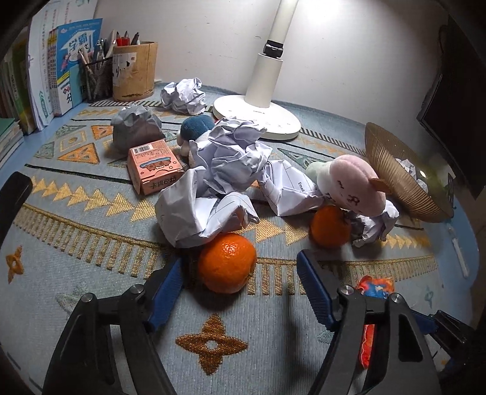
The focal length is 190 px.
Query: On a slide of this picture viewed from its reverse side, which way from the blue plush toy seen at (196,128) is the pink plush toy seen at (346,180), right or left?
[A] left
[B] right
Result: A
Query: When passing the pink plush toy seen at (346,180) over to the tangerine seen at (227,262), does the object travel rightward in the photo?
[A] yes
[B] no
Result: B
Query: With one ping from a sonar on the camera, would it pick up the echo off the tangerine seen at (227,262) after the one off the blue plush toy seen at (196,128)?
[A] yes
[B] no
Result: B
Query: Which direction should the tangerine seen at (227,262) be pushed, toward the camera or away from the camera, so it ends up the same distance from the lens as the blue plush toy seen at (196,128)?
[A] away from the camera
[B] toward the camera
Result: A
